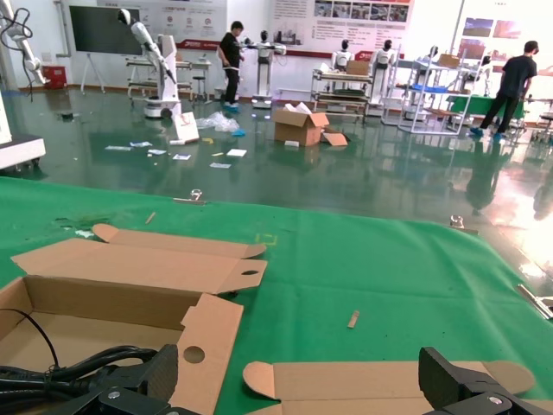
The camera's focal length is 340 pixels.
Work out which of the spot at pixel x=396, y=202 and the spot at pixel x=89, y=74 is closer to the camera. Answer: the spot at pixel x=396, y=202
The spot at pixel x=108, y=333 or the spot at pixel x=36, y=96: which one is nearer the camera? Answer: the spot at pixel x=108, y=333
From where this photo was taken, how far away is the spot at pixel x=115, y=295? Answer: 0.4 m
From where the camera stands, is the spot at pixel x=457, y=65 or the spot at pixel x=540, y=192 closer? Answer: the spot at pixel x=540, y=192
